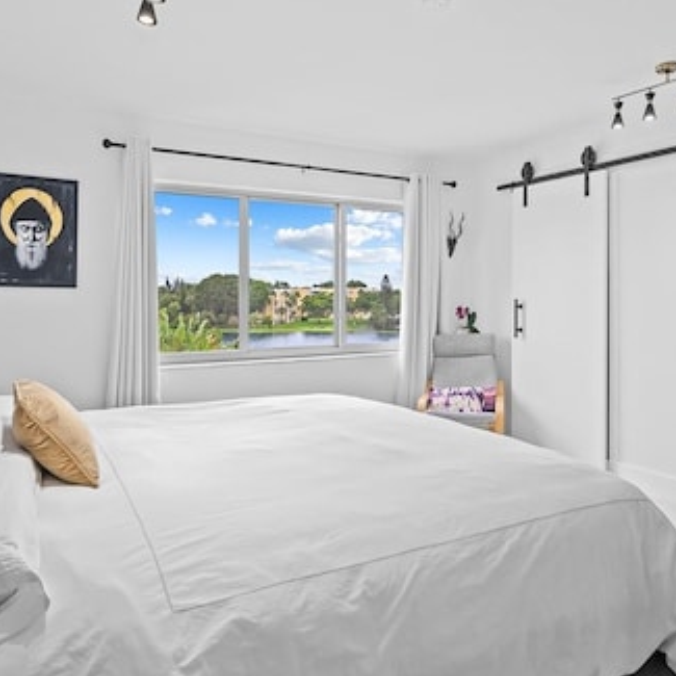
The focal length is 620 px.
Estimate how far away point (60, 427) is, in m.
1.810
